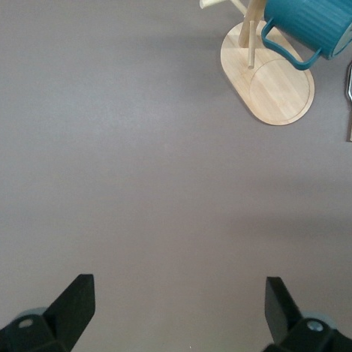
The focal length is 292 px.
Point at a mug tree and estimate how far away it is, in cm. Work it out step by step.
Location: (275, 79)
Edge pixels: (238, 22), (294, 120)
Size in pixels = √((294 - 238)² + (120 - 22)²) = 113 px
True size ≈ 21.9 cm
Distance from the camera = focal length · true size / size in pixels = 292 · 21.9 / 113 = 56.6 cm
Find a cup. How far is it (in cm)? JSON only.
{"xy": [316, 26], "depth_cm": 31.5}
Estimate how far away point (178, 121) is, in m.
0.601
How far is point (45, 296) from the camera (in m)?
0.671
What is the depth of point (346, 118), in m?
0.587
